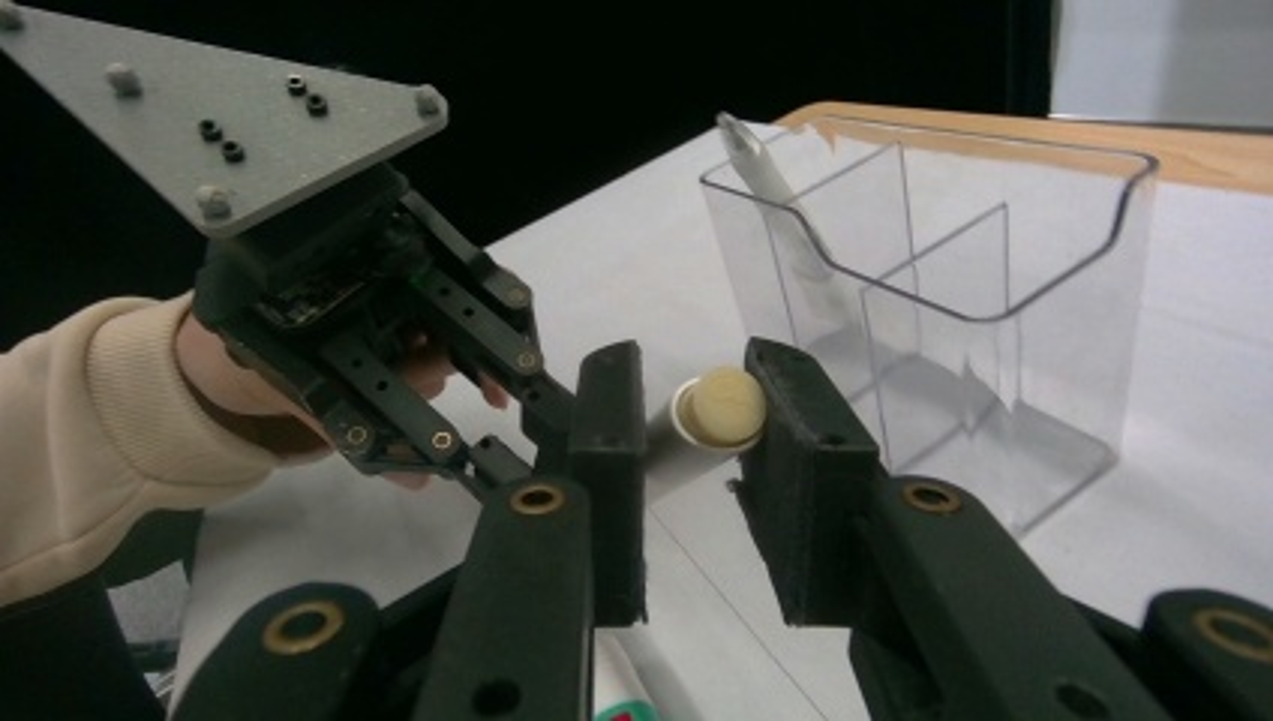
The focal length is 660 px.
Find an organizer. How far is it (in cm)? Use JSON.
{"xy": [944, 265], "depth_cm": 19.7}
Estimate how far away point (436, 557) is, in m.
0.276
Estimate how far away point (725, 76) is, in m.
1.209
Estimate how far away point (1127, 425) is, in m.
0.217
